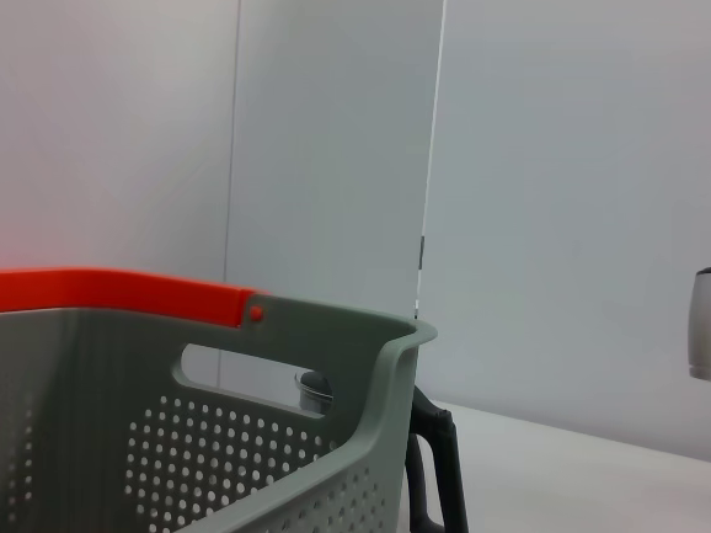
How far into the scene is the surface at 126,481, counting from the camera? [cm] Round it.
47 cm, roughly.

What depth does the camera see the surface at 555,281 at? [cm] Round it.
Estimated at 88 cm.

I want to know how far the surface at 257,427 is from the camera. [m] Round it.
Roughly 0.43 m.

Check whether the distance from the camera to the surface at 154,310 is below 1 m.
Yes.

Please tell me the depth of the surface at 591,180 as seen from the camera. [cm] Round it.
The camera is 85 cm from the surface at 591,180.

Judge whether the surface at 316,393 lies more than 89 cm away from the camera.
No.

